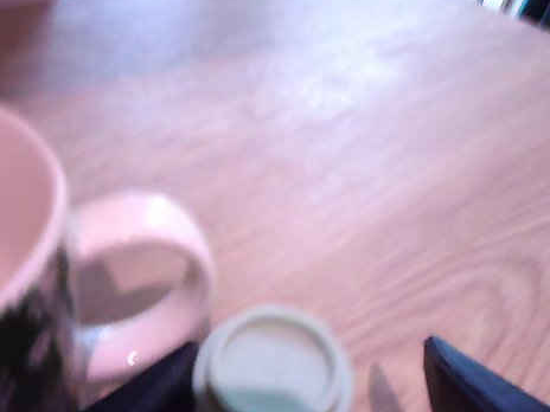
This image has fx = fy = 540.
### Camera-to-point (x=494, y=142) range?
around 29.5 centimeters

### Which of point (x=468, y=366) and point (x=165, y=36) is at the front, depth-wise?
point (x=468, y=366)

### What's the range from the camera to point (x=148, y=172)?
around 23.5 centimeters

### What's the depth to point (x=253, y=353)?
around 12.0 centimeters

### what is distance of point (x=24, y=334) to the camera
around 8.6 centimeters

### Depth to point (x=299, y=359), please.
around 12.0 centimeters

